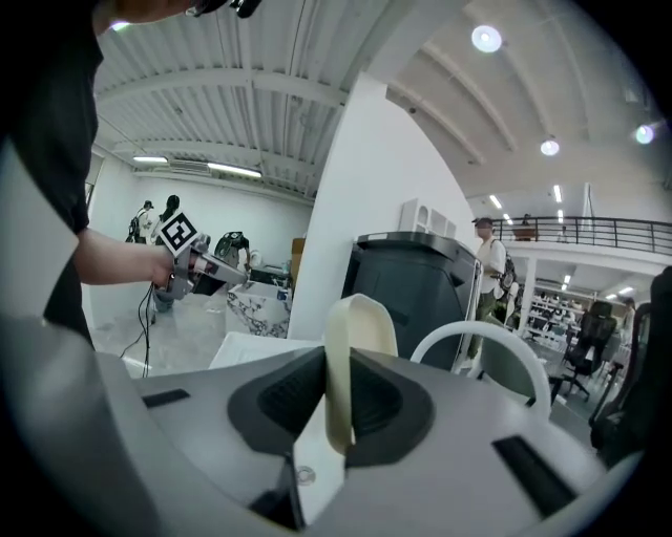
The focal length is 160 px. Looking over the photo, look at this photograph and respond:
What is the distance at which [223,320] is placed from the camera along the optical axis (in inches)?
76.68

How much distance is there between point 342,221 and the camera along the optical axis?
837mm

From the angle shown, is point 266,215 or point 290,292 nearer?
point 290,292

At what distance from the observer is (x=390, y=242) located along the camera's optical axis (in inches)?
24.46

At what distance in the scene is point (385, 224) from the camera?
1.856 m

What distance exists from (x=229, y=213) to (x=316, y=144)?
9.582ft

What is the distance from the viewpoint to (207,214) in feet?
10.938

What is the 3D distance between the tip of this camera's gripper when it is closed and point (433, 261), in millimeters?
534

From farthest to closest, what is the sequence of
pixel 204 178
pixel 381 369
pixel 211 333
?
pixel 204 178 → pixel 211 333 → pixel 381 369

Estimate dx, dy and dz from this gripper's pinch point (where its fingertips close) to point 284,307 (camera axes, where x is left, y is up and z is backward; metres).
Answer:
(0.382, -0.222, -0.991)

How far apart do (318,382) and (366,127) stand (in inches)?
48.84

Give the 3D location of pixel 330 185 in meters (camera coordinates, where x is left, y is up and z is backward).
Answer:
(0.040, 0.455, -0.786)

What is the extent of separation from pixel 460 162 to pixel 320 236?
644.7cm

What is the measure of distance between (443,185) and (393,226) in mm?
1442

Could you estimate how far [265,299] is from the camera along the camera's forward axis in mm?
1042

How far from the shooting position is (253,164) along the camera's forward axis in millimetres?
2739

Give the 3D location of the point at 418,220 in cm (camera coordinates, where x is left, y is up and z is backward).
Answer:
(-102.3, 62.5, -183.6)

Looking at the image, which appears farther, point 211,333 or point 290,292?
point 211,333

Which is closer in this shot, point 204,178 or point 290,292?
point 290,292

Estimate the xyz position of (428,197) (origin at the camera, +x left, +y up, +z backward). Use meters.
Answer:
(-1.341, 1.066, -2.027)

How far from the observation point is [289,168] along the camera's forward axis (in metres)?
2.687

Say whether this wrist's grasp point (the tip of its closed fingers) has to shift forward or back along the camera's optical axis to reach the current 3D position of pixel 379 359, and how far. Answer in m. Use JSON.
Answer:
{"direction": "back", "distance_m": 0.021}

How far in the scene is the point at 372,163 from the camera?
0.850 metres

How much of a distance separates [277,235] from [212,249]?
1777 millimetres

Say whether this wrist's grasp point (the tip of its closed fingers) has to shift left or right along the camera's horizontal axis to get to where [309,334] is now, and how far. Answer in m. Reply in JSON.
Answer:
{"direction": "left", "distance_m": 0.154}

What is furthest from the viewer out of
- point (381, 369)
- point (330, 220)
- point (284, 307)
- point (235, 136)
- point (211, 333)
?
point (235, 136)

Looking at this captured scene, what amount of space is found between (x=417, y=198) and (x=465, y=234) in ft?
4.834
